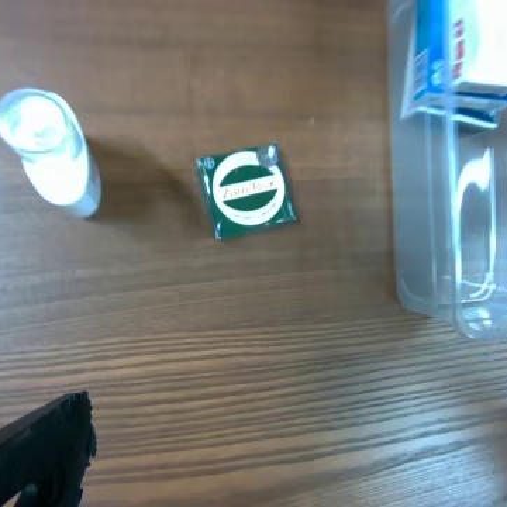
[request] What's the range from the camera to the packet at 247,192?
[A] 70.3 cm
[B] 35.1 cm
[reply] B
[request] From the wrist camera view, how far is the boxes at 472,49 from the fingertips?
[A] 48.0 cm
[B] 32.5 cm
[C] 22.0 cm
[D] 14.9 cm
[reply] B
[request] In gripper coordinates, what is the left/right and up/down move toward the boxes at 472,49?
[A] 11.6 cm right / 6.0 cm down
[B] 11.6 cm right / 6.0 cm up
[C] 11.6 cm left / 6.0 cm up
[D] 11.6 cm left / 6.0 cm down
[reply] B
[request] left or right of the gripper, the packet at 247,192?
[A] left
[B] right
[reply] A
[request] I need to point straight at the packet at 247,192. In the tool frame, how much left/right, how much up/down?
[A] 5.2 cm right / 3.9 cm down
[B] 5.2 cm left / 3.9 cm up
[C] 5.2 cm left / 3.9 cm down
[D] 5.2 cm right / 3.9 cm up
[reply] C
